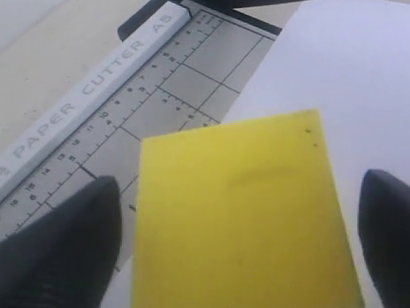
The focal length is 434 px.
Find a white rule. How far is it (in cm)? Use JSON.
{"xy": [83, 103], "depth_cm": 24.7}
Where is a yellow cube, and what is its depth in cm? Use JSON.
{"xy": [243, 240], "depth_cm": 12.9}
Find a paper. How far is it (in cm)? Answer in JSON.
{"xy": [384, 81], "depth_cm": 22.7}
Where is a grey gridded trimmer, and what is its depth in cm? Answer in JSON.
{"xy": [180, 81], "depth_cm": 25.1}
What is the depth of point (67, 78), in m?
0.327
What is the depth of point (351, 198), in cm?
19.2
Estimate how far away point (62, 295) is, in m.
0.091
